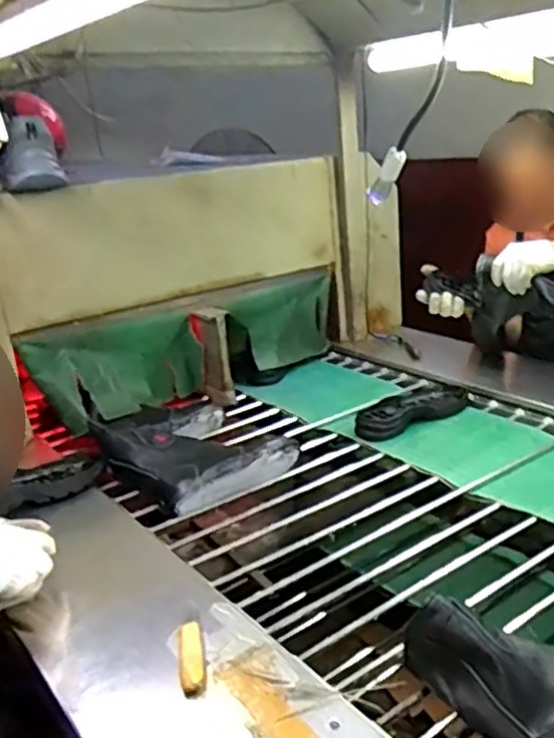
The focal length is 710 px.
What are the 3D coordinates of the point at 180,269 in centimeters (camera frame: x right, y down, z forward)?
(-22.7, -23.4, 169.8)

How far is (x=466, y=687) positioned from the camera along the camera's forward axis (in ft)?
2.26

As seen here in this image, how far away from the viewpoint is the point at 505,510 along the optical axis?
1136 millimetres

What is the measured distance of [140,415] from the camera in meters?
1.50

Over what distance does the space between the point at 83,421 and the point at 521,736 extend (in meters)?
1.02

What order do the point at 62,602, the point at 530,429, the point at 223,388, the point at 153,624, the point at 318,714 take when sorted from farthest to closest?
the point at 223,388
the point at 530,429
the point at 62,602
the point at 153,624
the point at 318,714

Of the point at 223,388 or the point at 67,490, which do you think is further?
the point at 223,388

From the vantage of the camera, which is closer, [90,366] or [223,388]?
[90,366]

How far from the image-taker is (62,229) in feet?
4.80

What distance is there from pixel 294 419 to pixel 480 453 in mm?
443

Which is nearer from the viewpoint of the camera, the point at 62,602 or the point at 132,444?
the point at 62,602

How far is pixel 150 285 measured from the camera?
166.8 cm

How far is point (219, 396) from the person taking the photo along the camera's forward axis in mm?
1648

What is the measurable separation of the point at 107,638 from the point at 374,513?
0.49 metres

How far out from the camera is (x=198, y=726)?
2.412 ft

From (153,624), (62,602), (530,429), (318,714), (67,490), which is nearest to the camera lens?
(318,714)

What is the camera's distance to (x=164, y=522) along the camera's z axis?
1.20 meters

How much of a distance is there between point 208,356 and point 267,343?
0.599 feet

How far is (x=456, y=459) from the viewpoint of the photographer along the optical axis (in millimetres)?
1299

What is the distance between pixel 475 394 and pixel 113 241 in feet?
2.85

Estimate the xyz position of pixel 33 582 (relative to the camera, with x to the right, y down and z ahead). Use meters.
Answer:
(-0.308, 0.272, 0.908)

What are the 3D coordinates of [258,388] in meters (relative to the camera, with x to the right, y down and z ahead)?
(-0.045, 0.050, 1.778)

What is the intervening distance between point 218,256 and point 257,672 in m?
1.14
